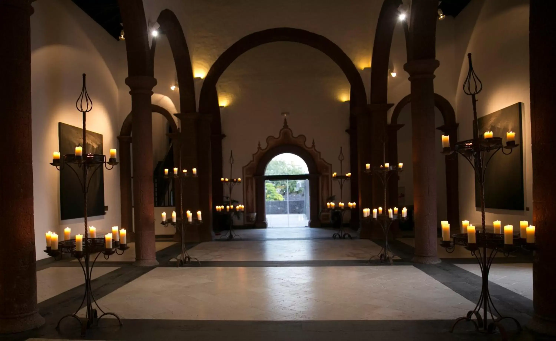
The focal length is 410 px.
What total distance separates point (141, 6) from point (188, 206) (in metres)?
5.88

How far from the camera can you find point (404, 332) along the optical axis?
4.16m

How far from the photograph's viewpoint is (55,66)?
978cm

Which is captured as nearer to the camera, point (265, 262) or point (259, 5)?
point (265, 262)

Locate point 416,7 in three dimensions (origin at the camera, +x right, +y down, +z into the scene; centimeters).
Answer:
(260, -305, 769)

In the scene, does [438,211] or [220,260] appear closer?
[220,260]

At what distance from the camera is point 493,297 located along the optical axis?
5402 millimetres

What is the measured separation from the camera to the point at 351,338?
400cm

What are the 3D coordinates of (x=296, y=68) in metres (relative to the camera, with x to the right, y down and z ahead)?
(0.73, -4.11, 16.48)

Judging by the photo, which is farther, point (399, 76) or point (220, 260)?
point (399, 76)

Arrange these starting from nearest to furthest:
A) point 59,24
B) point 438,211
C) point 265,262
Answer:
point 265,262 → point 59,24 → point 438,211

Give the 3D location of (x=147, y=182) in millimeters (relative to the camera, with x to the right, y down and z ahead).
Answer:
(-2633, 253, 8297)

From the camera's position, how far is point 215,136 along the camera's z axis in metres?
16.2

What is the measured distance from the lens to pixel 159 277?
713cm

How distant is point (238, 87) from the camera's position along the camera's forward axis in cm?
1672

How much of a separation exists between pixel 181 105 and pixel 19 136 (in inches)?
311

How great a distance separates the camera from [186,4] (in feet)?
38.7

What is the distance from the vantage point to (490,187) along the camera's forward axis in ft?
34.4

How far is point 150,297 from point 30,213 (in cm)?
204

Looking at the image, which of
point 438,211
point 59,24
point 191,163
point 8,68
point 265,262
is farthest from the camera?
point 438,211

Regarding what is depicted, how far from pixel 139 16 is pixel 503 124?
8.61 metres

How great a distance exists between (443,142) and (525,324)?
2.09m

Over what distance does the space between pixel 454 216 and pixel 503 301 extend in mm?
8015
